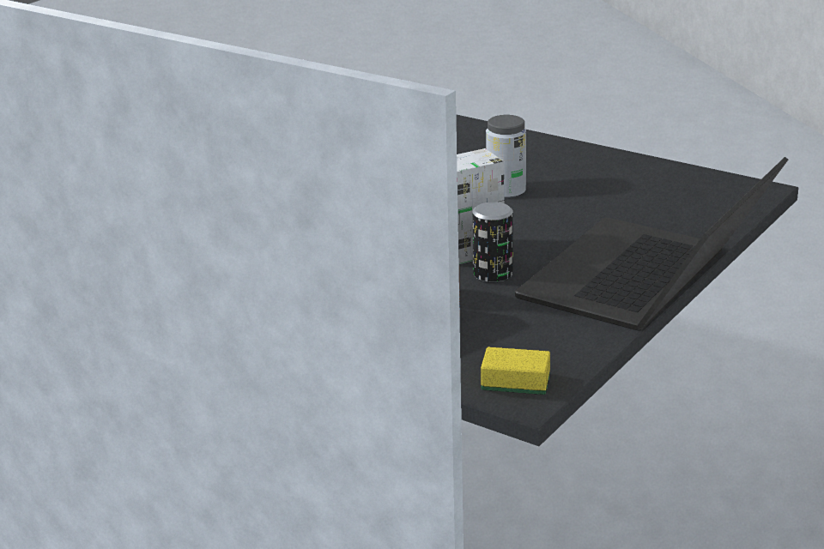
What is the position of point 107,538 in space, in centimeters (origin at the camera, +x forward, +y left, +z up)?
(224.9, 48.9, -42.4)

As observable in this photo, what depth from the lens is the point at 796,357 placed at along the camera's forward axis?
12.680 ft

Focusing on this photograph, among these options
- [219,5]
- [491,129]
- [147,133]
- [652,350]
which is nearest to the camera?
[147,133]

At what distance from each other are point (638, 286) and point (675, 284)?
15.3 cm

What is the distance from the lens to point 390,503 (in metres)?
1.818

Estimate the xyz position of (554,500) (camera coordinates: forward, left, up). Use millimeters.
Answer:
(3315, -337, -536)

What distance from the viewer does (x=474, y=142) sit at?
9.457ft

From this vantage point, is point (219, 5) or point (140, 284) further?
point (219, 5)

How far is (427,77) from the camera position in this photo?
6035 millimetres

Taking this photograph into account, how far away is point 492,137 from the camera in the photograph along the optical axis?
8.460ft

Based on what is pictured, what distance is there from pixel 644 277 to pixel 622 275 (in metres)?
0.035

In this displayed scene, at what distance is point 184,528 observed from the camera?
2.112 metres

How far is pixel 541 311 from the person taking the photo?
2232 millimetres

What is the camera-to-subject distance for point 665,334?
4.001 m

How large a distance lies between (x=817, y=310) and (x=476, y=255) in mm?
2093

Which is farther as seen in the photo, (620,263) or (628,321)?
(620,263)

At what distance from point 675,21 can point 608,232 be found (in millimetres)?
4072
